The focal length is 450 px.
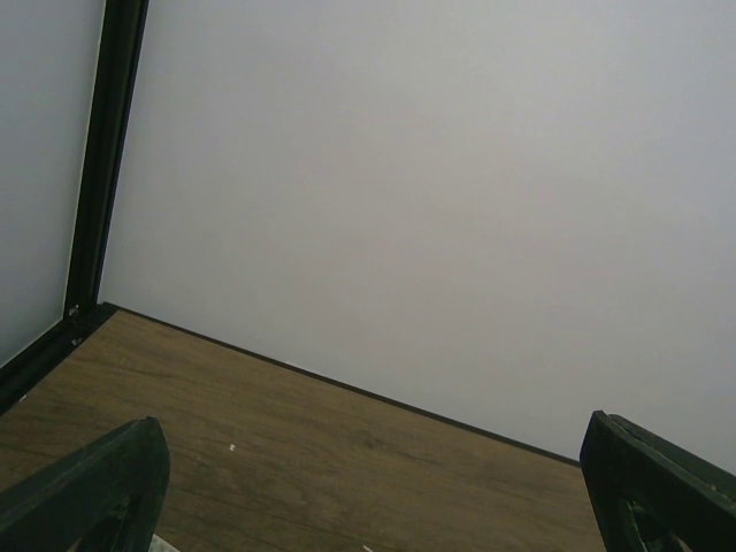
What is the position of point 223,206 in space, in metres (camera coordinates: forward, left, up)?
(0.585, 0.194, 0.096)

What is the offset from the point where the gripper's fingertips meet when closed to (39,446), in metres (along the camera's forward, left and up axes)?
(0.316, 0.308, -0.119)

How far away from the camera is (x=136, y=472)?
8.3cm

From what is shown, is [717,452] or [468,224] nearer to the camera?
[468,224]

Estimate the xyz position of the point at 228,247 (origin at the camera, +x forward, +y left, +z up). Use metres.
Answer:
(0.608, 0.195, 0.043)

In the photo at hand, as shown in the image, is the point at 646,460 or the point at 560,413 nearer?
the point at 646,460

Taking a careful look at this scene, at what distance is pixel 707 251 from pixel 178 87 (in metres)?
0.716

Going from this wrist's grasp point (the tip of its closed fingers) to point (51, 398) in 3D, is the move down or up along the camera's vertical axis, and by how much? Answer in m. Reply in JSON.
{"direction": "down", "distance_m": 0.087}

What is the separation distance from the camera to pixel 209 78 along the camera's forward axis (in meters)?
0.524

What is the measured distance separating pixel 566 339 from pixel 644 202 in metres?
0.217

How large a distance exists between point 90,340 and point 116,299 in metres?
0.107

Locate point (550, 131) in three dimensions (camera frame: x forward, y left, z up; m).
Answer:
(0.546, -0.217, 0.181)

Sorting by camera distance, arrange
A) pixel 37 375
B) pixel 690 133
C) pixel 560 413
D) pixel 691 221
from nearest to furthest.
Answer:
pixel 37 375
pixel 690 133
pixel 691 221
pixel 560 413

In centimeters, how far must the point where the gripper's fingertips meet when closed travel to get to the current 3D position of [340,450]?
49.5

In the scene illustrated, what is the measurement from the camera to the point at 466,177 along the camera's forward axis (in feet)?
1.865

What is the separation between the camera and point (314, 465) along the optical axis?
20.45 inches

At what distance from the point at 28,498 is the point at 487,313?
0.623 metres

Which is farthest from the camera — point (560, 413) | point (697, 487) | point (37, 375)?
point (560, 413)

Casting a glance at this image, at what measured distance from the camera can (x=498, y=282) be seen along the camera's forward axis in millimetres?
627

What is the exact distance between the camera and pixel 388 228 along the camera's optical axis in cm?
59.6

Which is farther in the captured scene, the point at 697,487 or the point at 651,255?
the point at 651,255

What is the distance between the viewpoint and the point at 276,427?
0.547m

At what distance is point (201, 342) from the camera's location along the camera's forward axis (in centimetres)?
62.4

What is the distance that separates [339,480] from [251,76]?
0.479 metres

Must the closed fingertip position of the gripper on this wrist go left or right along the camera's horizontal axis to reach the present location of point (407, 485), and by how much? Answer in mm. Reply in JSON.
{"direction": "right", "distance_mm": 42}

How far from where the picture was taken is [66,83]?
0.457 meters

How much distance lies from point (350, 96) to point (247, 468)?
1.430 feet
